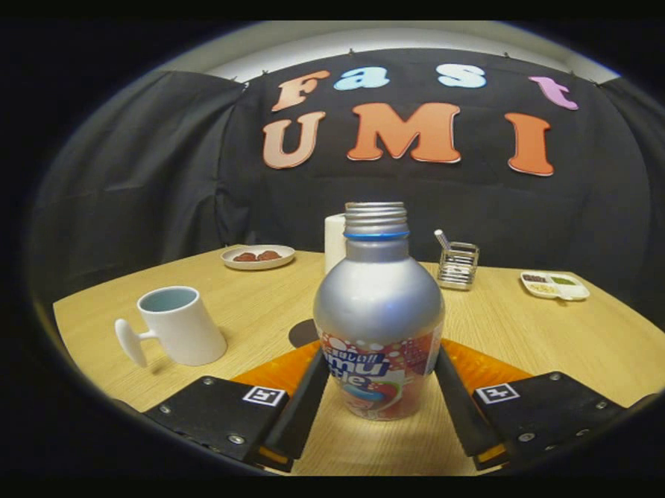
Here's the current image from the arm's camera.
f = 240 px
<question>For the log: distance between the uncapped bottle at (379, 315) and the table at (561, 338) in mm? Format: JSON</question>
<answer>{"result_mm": 357}</answer>
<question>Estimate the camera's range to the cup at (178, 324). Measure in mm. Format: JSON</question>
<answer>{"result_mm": 193}</answer>
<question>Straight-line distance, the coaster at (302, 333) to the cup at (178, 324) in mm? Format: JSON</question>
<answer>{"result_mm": 166}</answer>
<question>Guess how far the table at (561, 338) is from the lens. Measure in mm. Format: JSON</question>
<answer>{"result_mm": 215}</answer>
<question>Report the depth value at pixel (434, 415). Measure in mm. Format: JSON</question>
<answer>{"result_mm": 144}</answer>
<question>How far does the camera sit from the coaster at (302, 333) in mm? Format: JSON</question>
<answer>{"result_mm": 307}</answer>
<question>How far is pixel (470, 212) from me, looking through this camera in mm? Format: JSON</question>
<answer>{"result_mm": 728}</answer>
